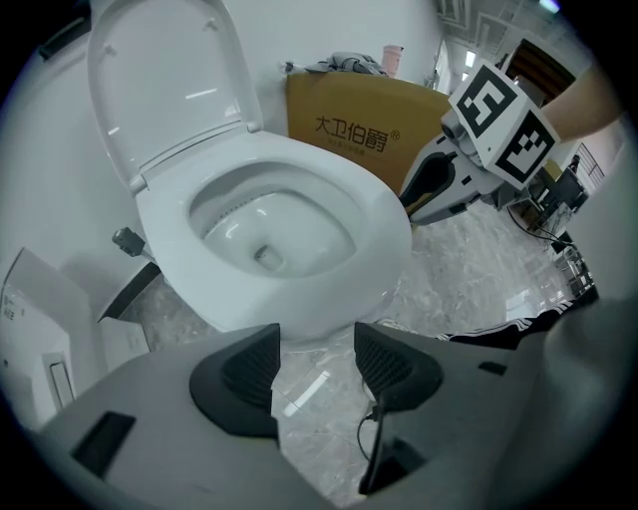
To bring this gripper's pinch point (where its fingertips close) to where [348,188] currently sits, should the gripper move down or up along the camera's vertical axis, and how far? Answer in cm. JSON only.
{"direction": "up", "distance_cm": 13.5}

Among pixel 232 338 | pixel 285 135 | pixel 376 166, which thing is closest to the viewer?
pixel 232 338

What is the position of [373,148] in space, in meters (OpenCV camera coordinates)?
(0.214, -0.401, 0.491)

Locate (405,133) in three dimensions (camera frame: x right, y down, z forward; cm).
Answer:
(29.2, -39.8, 38.1)

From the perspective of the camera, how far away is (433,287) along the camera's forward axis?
1.995 feet

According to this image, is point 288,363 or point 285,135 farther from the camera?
point 285,135

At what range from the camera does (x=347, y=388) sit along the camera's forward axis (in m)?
0.393

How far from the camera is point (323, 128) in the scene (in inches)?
22.05

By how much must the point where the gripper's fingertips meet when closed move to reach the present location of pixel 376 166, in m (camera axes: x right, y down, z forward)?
(0.228, -0.399, 0.422)

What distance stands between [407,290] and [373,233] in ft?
1.983

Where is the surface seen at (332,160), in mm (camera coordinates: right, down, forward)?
(28, -176, 260)

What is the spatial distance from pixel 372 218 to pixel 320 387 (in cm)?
54.1

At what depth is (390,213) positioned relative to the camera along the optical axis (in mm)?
151

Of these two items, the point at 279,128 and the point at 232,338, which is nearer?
the point at 232,338

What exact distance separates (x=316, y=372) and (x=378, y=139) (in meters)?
0.844

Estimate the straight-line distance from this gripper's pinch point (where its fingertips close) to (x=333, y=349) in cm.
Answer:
45.0

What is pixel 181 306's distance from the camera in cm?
47.2

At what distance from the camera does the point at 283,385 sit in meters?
0.389

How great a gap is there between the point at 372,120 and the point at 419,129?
170 millimetres

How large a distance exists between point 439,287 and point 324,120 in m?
0.939

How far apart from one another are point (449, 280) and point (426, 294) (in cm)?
19.5

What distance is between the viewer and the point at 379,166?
523 millimetres

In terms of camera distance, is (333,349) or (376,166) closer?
(333,349)

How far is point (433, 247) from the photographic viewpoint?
73.8cm

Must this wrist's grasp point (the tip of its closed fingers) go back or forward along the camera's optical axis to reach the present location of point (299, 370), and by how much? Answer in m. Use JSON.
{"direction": "forward", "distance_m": 0.309}

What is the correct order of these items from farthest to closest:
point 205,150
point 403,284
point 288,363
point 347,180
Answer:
point 403,284 > point 288,363 > point 205,150 > point 347,180

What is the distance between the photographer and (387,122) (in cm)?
39.1
